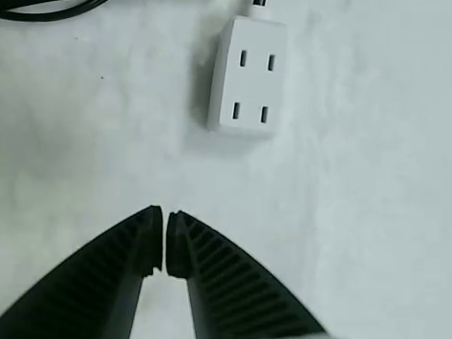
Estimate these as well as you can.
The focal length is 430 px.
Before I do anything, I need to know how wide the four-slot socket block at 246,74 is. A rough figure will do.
The four-slot socket block at 246,74: about 3 centimetres.
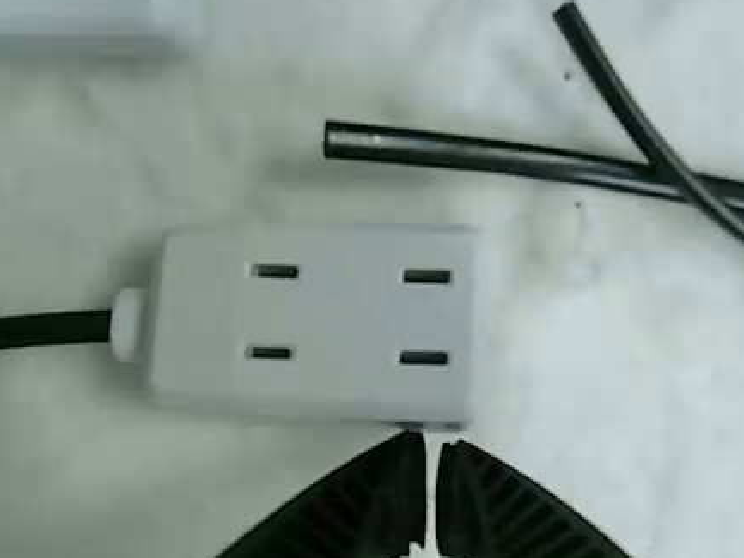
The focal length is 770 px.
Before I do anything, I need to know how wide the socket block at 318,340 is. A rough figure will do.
The socket block at 318,340: about 3 centimetres.
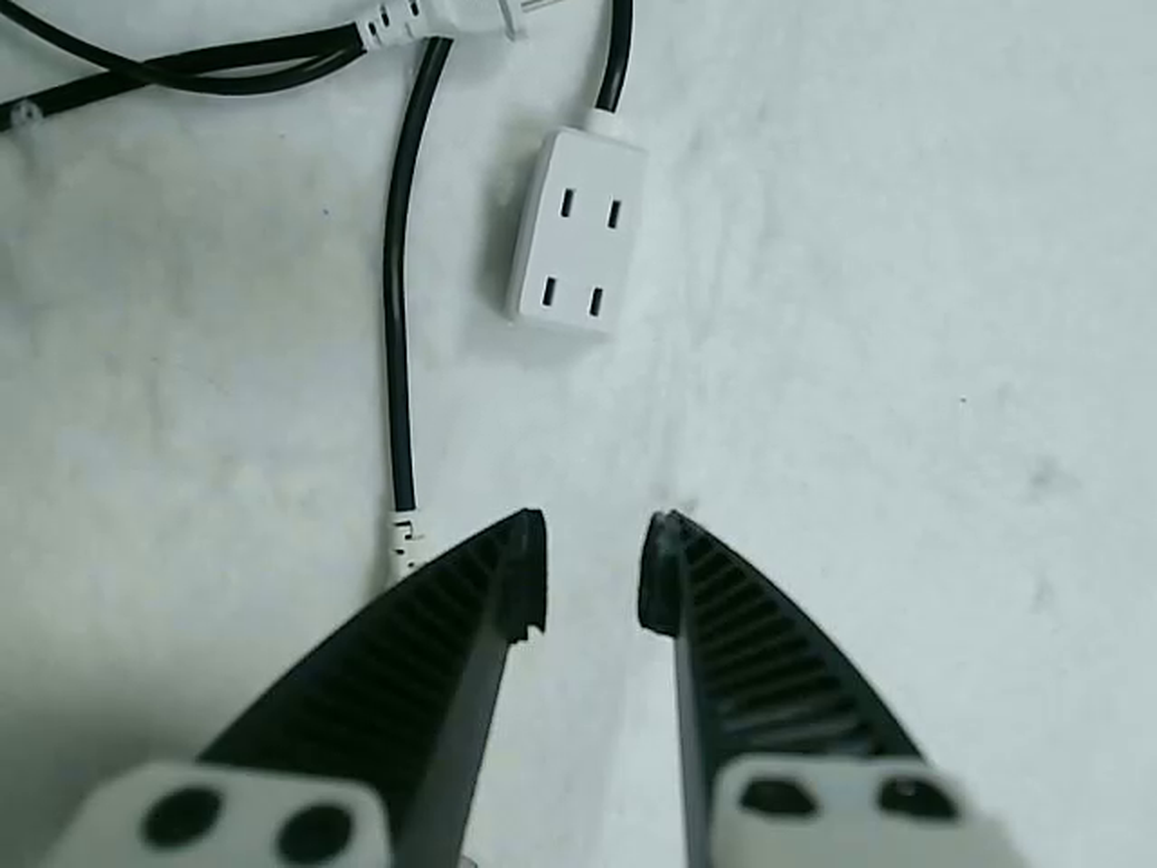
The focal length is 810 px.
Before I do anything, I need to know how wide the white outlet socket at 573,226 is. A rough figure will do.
The white outlet socket at 573,226: about 3 centimetres.
